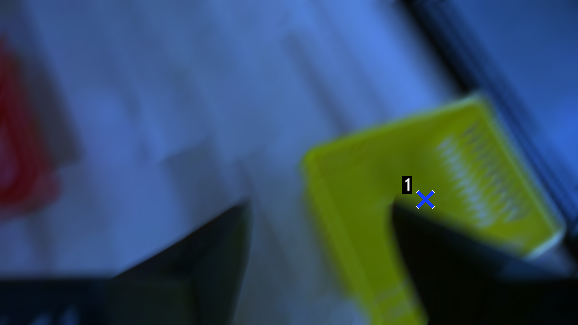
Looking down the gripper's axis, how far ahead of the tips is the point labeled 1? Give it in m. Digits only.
0.127
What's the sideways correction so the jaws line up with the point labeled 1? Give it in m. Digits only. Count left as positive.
-0.099
